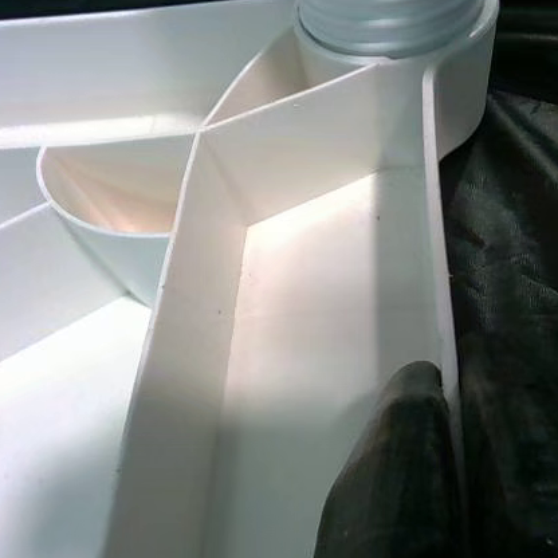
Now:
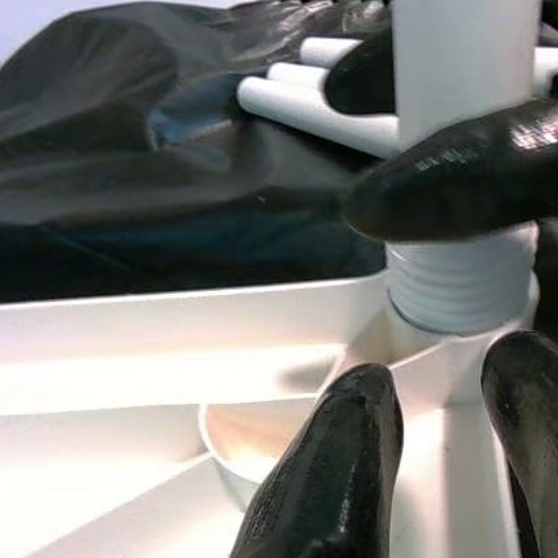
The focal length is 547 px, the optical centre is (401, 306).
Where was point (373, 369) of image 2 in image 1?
on the gripper
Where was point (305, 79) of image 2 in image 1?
out of view
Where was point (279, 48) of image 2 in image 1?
out of view
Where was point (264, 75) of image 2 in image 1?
out of view
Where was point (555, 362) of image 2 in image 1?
on the gripper
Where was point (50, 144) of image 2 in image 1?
out of view
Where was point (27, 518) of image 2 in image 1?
out of view
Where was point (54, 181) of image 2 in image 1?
out of view
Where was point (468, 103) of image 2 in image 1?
out of view
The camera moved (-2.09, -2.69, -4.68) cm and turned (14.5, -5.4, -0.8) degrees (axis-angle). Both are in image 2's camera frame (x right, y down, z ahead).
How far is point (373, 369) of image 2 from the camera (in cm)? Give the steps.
Same point in image 1: it moves with the camera, so can't triangulate
Estimated depth ≈ 10.1 cm
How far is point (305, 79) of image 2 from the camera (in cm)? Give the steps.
Same point in image 1: out of view, so can't triangulate
Estimated depth ≈ 37.7 cm
